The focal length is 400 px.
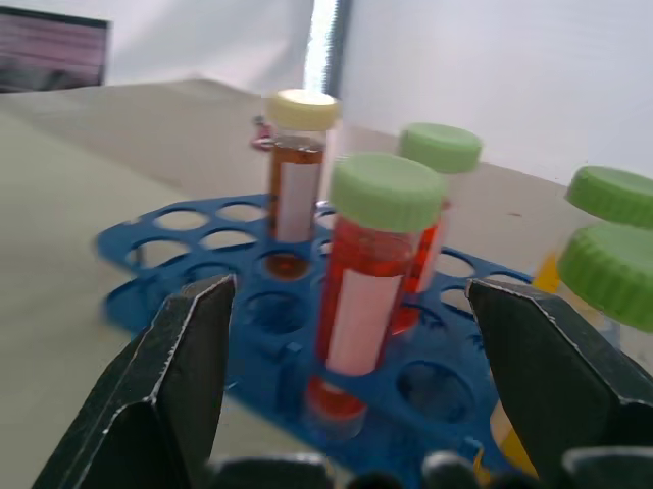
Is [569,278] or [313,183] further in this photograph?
[313,183]

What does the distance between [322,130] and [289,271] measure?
2.83 inches

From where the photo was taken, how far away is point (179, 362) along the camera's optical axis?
0.06 metres

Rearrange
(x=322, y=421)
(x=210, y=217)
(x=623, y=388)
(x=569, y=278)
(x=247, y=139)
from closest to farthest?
(x=623, y=388) → (x=569, y=278) → (x=322, y=421) → (x=210, y=217) → (x=247, y=139)

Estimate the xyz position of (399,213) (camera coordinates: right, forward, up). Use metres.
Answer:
(0.023, 0.116, 0.009)

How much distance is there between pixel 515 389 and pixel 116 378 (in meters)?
0.07

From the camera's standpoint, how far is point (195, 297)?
7.7 cm

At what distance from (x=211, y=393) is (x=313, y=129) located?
14.7cm

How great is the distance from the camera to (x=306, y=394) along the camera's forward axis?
0.544 ft

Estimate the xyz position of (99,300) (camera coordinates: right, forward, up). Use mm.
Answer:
(-129, 233, -33)

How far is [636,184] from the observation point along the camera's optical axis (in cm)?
14.8

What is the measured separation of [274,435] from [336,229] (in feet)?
0.34

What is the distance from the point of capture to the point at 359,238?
12.3cm

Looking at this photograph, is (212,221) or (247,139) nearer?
(212,221)

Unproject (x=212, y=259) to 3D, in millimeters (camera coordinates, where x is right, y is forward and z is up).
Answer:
(-54, 201, -8)

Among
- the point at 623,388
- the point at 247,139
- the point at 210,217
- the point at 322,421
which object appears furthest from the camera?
the point at 247,139

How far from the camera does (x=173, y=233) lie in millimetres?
211

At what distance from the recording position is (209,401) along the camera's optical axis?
0.07m

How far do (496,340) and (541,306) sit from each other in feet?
0.06

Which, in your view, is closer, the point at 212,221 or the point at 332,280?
the point at 332,280

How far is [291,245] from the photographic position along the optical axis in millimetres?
224

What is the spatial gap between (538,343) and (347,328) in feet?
0.25

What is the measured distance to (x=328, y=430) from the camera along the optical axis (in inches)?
6.68
